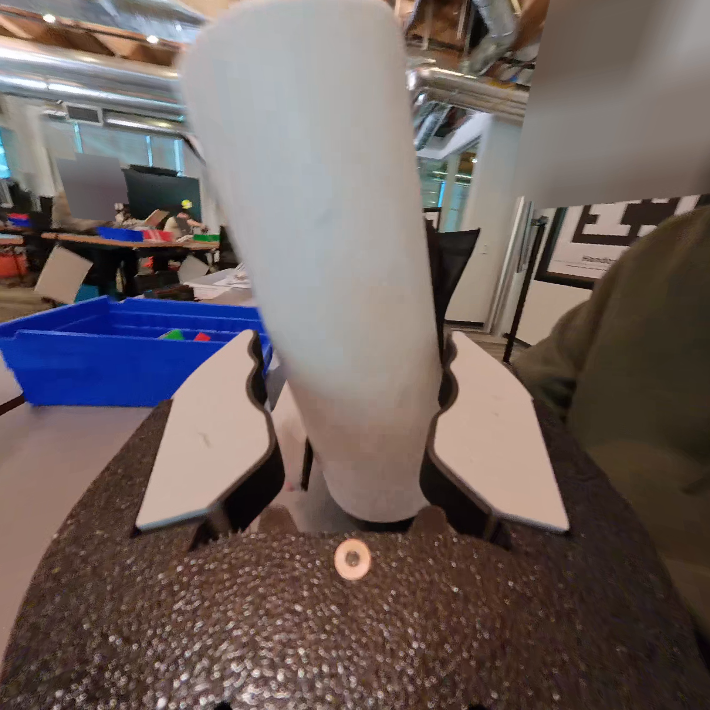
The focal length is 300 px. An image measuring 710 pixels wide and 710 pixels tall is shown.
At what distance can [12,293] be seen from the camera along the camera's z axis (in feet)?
11.052

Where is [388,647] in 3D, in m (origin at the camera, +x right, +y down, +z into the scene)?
(0.004, 0.040, 0.040)

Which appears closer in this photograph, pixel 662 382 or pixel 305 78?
pixel 305 78

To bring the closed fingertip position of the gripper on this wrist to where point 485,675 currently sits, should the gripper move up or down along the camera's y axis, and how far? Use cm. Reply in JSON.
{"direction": "down", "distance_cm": 5.2}

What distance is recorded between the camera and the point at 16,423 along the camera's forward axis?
0.343 metres

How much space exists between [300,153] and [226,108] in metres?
0.021

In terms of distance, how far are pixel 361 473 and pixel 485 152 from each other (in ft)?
14.826

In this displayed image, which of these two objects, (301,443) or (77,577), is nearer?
(77,577)

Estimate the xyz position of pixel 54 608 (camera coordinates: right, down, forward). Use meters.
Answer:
(-0.047, 0.040, 0.047)

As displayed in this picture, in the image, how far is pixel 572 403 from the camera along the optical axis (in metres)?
0.341

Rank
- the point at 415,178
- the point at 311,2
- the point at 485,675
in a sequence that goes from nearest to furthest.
the point at 485,675 < the point at 311,2 < the point at 415,178

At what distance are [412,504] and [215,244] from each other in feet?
16.101

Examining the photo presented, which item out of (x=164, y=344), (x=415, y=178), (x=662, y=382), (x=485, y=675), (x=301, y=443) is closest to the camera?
(x=485, y=675)

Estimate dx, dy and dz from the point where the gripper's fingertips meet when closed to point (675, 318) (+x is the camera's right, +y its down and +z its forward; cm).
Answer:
(28.7, -2.2, 12.3)

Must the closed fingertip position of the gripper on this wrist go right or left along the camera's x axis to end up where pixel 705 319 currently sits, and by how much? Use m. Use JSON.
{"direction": "right", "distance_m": 0.296}

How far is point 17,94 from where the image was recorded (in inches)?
188.69

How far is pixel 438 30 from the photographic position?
3.263 m

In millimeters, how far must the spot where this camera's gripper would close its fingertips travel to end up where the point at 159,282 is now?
868

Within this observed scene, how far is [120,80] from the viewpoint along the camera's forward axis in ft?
14.569

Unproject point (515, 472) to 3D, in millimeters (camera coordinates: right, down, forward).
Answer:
(36, 26, 67)

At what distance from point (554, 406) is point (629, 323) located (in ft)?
0.394

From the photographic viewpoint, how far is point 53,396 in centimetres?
37.5

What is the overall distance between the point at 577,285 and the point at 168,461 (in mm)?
809

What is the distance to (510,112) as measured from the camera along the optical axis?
3162 millimetres

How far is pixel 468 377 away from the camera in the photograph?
9.6cm

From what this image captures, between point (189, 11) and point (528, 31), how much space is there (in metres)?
3.098

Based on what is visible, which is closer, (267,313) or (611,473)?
(267,313)
